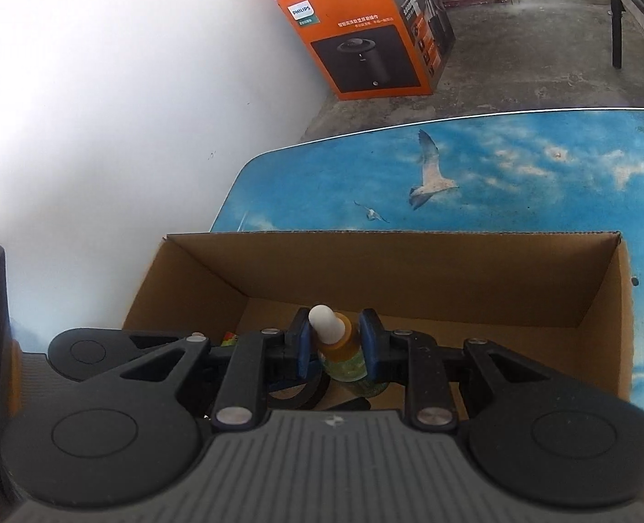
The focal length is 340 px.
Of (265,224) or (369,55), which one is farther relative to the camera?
(369,55)

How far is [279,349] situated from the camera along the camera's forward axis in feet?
0.327

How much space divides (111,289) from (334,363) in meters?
0.861

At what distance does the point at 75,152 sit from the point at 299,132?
85.4 centimetres

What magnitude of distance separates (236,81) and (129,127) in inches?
16.49

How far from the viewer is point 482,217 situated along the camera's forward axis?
0.261 metres

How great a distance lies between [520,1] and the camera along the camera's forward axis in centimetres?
109.9

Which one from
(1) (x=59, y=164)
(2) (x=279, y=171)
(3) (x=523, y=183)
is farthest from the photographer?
(1) (x=59, y=164)

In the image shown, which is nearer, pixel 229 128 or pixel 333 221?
pixel 333 221

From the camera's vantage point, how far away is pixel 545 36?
93.2 cm

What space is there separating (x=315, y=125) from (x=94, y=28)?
94.3 centimetres

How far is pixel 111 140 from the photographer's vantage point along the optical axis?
725 mm

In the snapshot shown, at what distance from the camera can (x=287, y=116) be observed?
3.972ft

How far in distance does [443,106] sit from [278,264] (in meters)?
1.051

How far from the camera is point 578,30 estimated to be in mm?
854

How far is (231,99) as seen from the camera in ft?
3.299

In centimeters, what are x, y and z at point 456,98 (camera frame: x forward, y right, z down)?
(101.2, 45.8, -55.3)

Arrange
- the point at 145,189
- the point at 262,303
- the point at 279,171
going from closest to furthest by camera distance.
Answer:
1. the point at 262,303
2. the point at 279,171
3. the point at 145,189

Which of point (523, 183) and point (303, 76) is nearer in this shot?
point (523, 183)

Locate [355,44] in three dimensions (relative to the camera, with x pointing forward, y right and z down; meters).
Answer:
(1.012, 0.112, -0.750)

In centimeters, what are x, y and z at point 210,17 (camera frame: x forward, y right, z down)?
(86.3, -37.6, -78.4)

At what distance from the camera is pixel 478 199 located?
0.887 feet

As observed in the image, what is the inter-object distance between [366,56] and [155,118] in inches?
29.26
